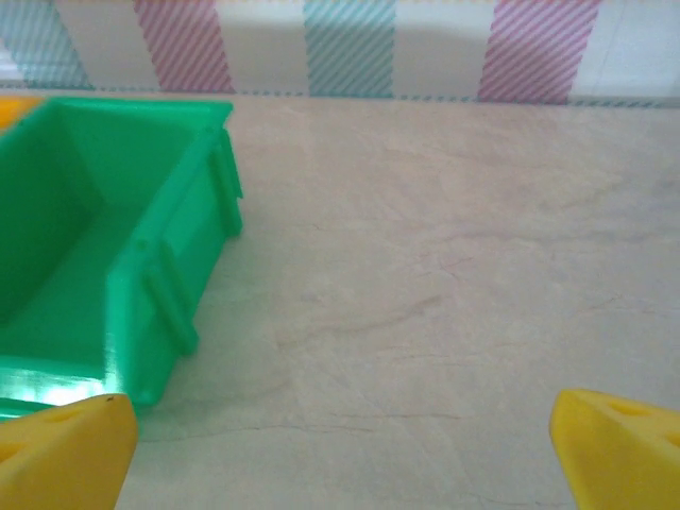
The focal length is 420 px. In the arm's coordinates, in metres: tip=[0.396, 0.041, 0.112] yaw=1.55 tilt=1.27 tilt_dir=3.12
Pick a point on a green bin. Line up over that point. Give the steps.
Green bin: at (121, 190)
Going straight down, the gripper lands: below the image
Gap right in the image ≈ -0.153 m
Gap up in the image ≈ 0.201 m
Image right, in the arm's axes = (cos(yaw), sin(yaw)) = (cos(1.55), sin(1.55)) = (0.021, 1.000)
Image up, in the arm's axes = (-sin(yaw), cos(yaw)) = (-1.000, 0.021)
Move = gap right · image right + gap up · image up = -0.153 · (0.021, 1.000) + 0.201 · (-1.000, 0.021) = (-0.204, -0.149) m
New position = tip + move = (0.396, 0.041) + (-0.204, -0.149) = (0.192, -0.108) m
Distance to move = √((-0.204)² + (-0.149)²) = 0.253 m
Lined up to begin with (within 0.02 m)? 0.253 ≥ 0.02, so no
